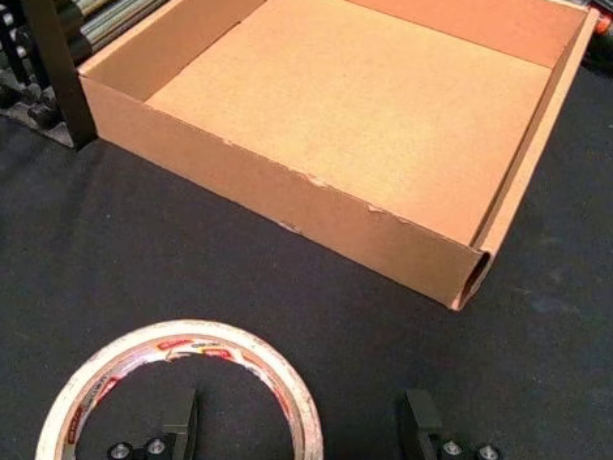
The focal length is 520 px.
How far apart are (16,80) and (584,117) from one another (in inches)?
12.05

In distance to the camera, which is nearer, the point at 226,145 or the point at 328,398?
the point at 328,398

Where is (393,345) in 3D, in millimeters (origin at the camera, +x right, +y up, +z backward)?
(34, -45, -201)

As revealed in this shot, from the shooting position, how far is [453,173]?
26.1 cm

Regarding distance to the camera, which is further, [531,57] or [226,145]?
[531,57]

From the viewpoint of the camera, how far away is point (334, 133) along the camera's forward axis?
0.27 meters

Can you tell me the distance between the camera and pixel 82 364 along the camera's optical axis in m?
0.19

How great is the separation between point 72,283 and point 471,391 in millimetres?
165

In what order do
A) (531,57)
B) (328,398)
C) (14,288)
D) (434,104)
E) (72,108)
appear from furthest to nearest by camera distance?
(531,57), (434,104), (72,108), (14,288), (328,398)

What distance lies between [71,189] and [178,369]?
0.11 m

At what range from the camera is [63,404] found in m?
0.17

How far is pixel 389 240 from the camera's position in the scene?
0.664 feet

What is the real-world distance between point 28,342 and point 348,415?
12.6 cm

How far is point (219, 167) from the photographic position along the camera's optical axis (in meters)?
0.23

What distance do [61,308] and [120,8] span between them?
14.9 centimetres

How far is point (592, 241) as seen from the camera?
240 mm

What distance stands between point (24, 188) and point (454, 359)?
0.21 m

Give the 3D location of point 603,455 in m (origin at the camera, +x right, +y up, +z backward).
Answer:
(0.103, -0.079, -0.179)

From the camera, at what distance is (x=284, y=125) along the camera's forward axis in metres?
0.28

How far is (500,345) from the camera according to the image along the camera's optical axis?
20.4 centimetres

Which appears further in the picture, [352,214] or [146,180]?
[146,180]

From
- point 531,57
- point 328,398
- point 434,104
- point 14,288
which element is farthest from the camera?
point 531,57

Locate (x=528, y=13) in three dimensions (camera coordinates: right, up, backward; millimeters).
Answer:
(130, 127, -311)
